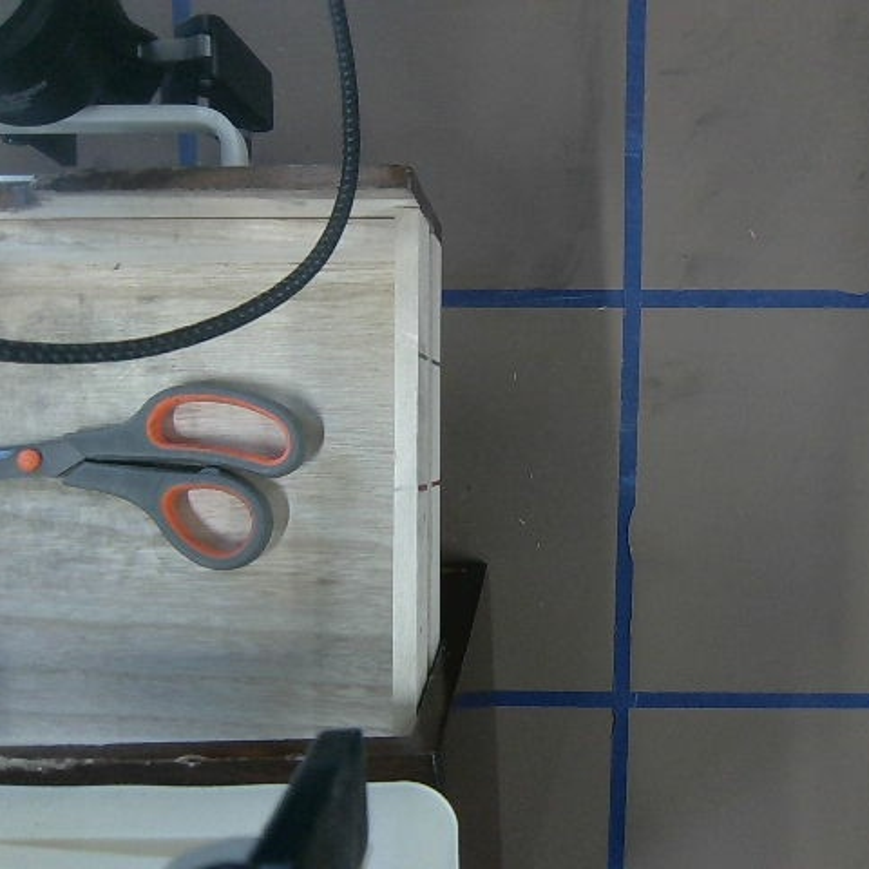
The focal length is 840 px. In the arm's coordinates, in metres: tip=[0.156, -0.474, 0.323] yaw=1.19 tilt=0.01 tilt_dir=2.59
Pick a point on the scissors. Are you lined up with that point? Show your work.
Scissors: pixel (136, 460)
Spot straight below the gripper: (577, 482)
Error right in the image ≈ -0.192 m
Error up in the image ≈ 0.032 m
Image right, in the arm's axes = (cos(yaw), sin(yaw)) = (cos(1.19), sin(1.19)) = (0.372, 0.928)
Image up, in the arm's axes = (-sin(yaw), cos(yaw)) = (-0.928, 0.372)
Move = error right × image right + error up × image up = -0.192 × (0.372, 0.928) + 0.032 × (-0.928, 0.372) = (-0.101, -0.166) m
Target = tip + move = (0.156, -0.474) + (-0.101, -0.166) = (0.055, -0.640) m
Length of the move = √((-0.101)² + (-0.166)²) = 0.194 m
Lined up (within 0.02 m)? 0.194 ≥ 0.02, so no
